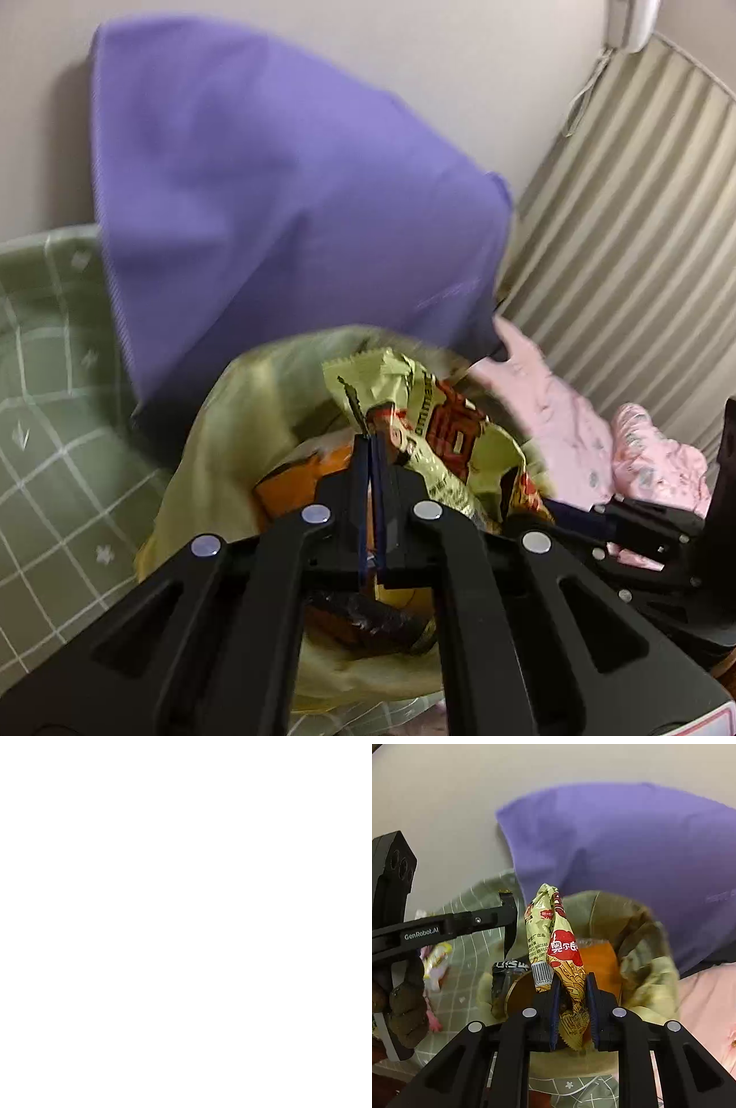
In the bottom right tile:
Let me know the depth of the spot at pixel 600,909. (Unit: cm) 23.0 centimeters
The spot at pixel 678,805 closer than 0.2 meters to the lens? No
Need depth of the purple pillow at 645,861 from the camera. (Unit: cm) 28.0 centimeters
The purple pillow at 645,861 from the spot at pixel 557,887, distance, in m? 0.169 meters
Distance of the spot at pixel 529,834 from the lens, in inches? 12.4 inches
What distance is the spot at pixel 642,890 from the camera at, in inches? 11.9 inches
